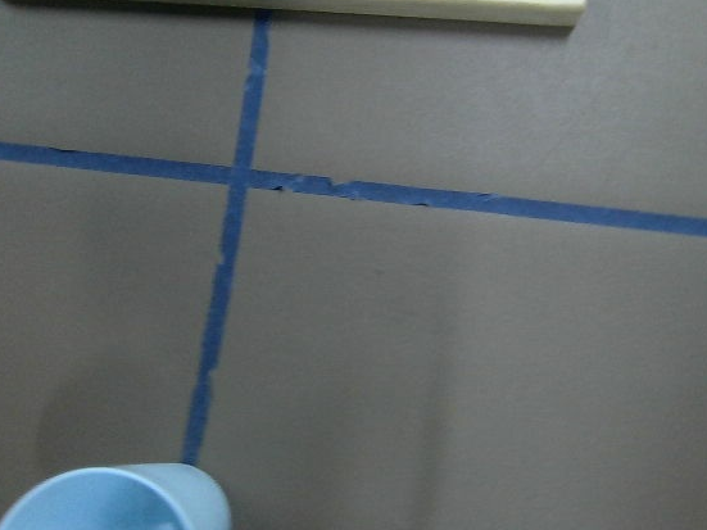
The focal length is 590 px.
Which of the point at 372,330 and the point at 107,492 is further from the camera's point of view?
the point at 372,330

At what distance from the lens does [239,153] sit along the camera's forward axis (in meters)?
0.32

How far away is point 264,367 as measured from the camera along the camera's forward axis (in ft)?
0.99

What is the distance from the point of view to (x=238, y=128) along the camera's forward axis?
32.5 cm

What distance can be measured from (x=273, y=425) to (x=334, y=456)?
3.4cm

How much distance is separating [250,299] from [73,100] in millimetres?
149

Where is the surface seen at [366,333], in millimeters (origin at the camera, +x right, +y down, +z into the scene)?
(7, 35, 304)

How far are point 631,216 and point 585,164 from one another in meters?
0.04

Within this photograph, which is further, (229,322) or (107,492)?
(229,322)

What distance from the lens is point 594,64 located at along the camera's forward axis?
32.3 cm

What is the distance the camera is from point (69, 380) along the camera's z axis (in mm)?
306

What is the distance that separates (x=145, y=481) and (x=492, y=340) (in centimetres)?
17.3

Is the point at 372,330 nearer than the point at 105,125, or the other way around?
the point at 372,330

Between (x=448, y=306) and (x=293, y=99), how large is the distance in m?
0.14

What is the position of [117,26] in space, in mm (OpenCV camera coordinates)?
(-132, -134, 339)

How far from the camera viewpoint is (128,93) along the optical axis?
13.05 inches

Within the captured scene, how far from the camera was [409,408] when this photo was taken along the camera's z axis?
0.30m

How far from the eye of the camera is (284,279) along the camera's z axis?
0.31 meters

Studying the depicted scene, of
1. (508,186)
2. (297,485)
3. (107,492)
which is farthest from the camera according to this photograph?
(508,186)

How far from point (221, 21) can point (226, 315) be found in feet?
0.54

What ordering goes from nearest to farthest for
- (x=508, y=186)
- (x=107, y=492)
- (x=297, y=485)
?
(x=107, y=492), (x=297, y=485), (x=508, y=186)

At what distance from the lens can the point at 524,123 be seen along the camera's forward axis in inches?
12.55

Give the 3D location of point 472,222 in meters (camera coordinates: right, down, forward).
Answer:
(0.063, -0.022, 0.311)
